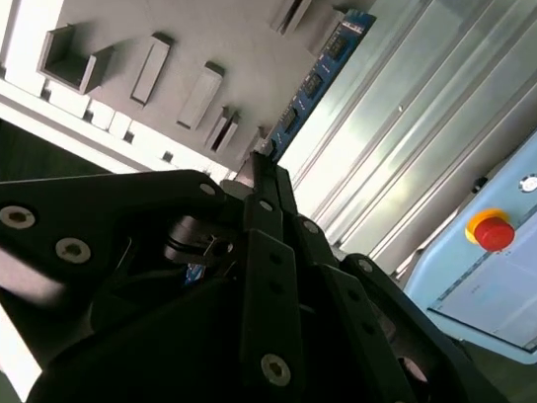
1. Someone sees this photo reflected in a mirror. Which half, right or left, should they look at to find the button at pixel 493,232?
left
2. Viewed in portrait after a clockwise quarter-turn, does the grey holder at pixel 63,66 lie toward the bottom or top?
top
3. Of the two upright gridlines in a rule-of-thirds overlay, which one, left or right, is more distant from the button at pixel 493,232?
left
